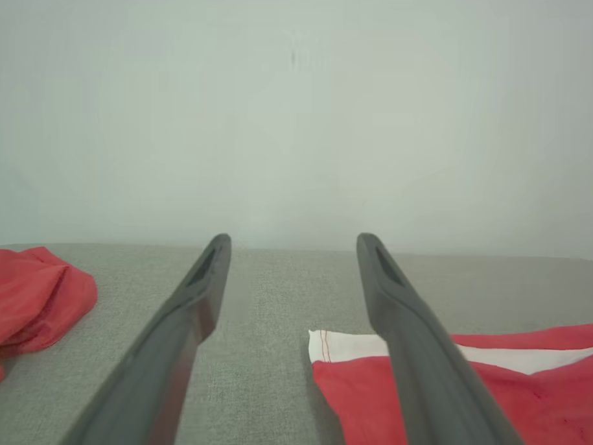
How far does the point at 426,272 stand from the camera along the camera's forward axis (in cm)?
42.0

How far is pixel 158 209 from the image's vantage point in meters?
0.523

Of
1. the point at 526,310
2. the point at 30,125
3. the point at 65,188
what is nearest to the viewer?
the point at 526,310

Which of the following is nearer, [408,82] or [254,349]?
[254,349]

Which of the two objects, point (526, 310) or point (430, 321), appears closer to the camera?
point (430, 321)

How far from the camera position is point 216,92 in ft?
1.535

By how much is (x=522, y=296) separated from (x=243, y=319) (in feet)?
1.193

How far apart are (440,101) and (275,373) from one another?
51.4 centimetres

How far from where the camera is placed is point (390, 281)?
0.274ft

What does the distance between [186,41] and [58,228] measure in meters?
0.368

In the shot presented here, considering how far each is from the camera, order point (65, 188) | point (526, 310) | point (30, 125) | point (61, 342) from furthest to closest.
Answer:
point (65, 188), point (30, 125), point (526, 310), point (61, 342)

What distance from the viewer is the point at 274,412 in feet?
0.690

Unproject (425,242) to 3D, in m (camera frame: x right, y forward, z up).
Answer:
(0.273, 0.656, -0.043)

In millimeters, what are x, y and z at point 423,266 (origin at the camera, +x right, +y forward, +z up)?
(178, 434, -62)

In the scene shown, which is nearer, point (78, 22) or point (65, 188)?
point (78, 22)

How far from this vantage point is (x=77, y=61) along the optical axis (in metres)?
0.418

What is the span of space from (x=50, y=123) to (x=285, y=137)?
0.351m

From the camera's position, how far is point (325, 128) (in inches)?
20.45

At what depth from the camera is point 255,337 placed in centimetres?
26.7

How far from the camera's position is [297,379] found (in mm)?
236

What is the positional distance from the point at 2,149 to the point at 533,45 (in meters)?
0.868

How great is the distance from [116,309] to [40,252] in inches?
4.94

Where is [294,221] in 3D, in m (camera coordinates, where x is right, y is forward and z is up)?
(-0.003, 0.579, 0.002)
